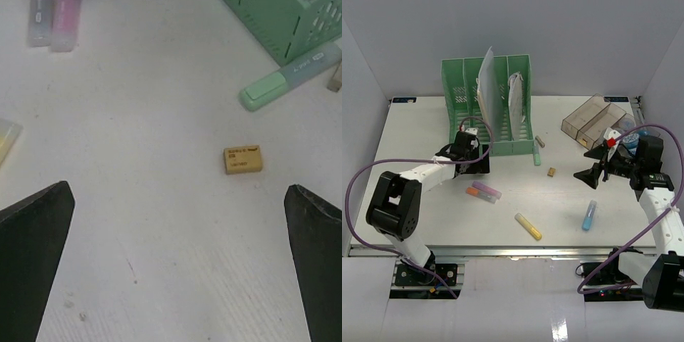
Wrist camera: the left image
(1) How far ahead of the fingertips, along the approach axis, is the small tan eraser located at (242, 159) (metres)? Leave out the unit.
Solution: 0.137
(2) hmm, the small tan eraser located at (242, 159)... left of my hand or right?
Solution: right
